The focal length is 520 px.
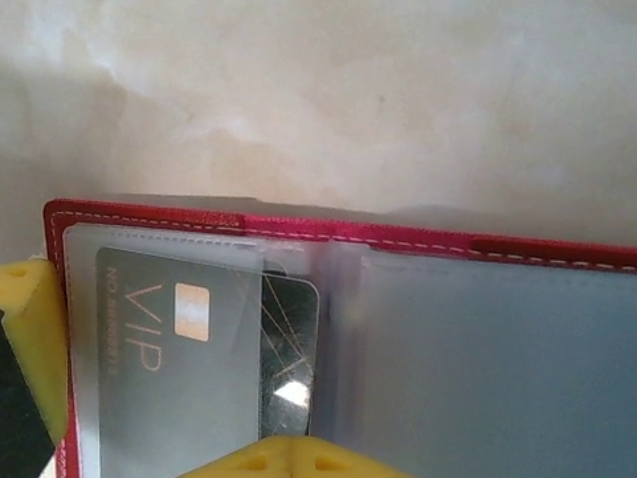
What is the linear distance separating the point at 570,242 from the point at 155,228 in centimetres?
7.9

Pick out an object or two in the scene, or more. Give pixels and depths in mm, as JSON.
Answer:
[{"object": "black card marked VIP", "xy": [172, 367], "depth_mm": 109}]

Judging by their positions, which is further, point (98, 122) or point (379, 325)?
point (98, 122)

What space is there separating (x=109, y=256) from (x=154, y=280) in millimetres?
13

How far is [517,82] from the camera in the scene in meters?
0.083

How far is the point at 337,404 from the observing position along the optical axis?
98 millimetres

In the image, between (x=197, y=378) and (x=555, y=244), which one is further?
(x=197, y=378)

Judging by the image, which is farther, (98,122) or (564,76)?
(98,122)

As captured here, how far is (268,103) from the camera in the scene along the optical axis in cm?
10.0

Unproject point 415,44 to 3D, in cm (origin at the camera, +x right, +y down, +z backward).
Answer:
(1.6, -3.2, -8.8)

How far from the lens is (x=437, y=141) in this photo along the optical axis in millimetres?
89

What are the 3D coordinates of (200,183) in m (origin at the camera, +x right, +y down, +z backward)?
(-0.025, -0.012, -0.109)

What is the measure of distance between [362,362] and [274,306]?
0.019 metres

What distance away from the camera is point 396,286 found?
0.301 ft

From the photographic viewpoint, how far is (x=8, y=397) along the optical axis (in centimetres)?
9.1

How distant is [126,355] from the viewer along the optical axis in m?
0.114

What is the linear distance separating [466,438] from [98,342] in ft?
0.269

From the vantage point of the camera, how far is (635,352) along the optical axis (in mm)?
79
